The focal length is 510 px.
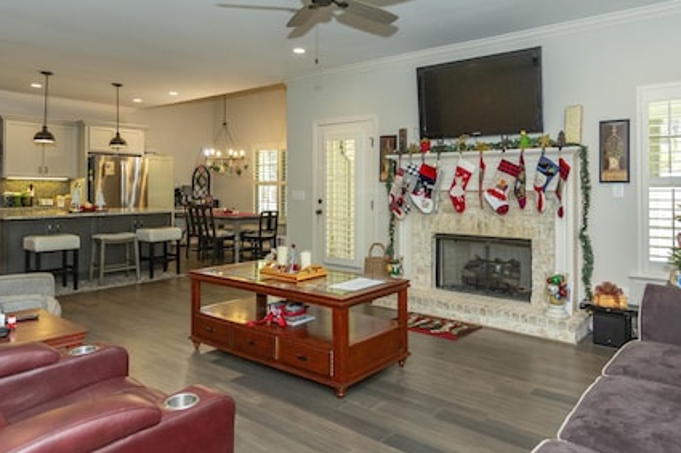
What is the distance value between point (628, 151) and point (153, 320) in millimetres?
4589

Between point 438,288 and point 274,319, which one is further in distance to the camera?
point 438,288

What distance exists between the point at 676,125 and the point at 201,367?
4.15 m

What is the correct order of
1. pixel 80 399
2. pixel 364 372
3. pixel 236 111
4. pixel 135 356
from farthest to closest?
pixel 236 111
pixel 135 356
pixel 364 372
pixel 80 399

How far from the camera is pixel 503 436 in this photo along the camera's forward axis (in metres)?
2.71

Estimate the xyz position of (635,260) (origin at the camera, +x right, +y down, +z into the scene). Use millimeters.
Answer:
(2504, 281, 4208)

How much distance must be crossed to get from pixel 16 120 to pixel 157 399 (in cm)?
773

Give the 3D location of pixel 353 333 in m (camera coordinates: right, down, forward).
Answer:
(0.10, 0.73, 3.56)

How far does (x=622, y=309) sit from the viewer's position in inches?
157

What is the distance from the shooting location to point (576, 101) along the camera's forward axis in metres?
4.42

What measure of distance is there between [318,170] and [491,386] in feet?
12.8

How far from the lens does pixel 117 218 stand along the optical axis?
728cm

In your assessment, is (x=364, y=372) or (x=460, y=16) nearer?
(x=364, y=372)

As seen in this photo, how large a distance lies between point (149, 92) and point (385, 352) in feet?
20.4

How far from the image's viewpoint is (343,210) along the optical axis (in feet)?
20.8

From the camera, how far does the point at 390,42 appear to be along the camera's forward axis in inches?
198

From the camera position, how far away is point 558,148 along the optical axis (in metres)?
4.36

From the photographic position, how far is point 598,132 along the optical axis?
4.32 metres

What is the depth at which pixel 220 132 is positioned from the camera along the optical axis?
37.1ft

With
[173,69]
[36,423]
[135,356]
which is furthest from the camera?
[173,69]

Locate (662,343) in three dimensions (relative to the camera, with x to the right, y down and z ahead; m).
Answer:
(1.66, 0.60, 2.58)

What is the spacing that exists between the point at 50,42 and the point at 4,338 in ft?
13.0

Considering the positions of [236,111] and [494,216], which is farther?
[236,111]
